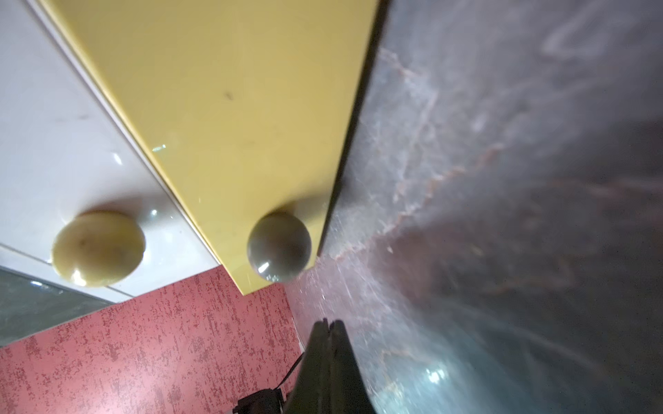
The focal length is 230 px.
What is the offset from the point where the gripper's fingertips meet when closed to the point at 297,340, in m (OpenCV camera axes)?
(-0.095, 0.361, 0.645)

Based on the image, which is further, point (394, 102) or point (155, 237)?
point (155, 237)

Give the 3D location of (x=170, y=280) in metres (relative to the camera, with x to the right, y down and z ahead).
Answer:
(-0.115, 0.054, 0.170)

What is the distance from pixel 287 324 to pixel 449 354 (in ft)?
2.464

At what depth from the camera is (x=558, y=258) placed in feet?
0.134

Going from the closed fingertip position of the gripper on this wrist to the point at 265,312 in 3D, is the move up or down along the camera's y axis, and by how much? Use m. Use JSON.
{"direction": "down", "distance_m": 0.267}

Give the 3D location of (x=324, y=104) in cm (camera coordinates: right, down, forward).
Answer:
(-0.1, -2.8, 7.1)

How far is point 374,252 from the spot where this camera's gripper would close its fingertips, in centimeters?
3.7

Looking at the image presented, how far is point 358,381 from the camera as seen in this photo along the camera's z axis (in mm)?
64

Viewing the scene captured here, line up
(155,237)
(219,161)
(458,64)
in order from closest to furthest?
(458,64) → (219,161) → (155,237)

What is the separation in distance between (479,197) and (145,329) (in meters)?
0.845

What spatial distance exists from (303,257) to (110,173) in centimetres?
7.8

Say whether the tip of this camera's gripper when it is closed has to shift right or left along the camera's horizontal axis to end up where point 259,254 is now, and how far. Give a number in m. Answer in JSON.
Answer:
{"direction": "left", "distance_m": 0.028}

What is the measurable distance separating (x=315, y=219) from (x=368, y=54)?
78mm

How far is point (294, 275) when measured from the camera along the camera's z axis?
0.332 feet

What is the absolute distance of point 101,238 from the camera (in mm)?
90

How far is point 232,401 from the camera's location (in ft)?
2.187

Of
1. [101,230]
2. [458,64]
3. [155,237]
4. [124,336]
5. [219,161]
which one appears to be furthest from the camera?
[124,336]

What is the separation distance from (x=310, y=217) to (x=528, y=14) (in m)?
0.102

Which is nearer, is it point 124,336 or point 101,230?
point 101,230

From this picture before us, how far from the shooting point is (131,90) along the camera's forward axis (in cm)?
4.9

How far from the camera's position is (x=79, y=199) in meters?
0.088

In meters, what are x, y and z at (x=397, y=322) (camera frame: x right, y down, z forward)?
(0.031, 0.050, 0.104)

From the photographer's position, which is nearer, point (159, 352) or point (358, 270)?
point (358, 270)

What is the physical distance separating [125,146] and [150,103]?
4.1 centimetres

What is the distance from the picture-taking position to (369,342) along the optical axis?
5.69 inches

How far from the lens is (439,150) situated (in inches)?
2.28
